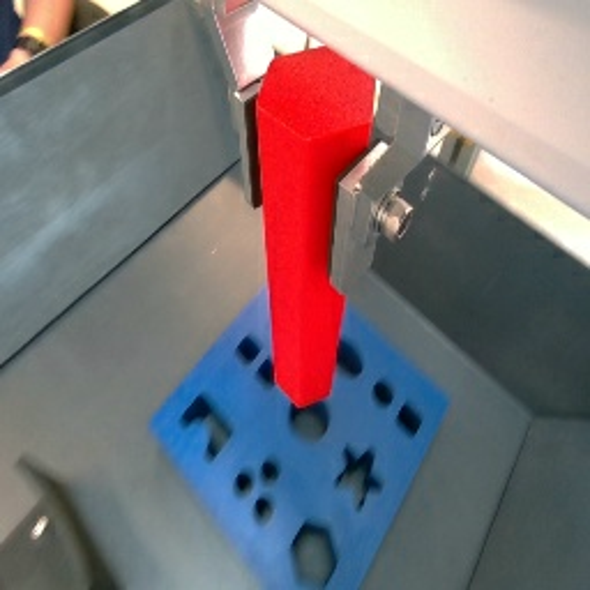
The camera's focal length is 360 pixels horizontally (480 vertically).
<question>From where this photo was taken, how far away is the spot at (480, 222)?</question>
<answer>The camera is 38.5 cm from the spot at (480, 222).</answer>
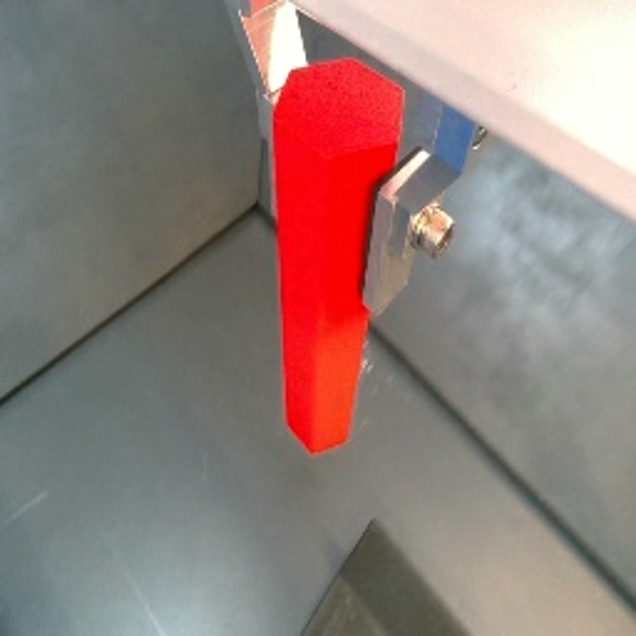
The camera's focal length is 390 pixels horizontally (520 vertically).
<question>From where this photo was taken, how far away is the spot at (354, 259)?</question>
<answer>The camera is 13.7 cm from the spot at (354, 259).</answer>
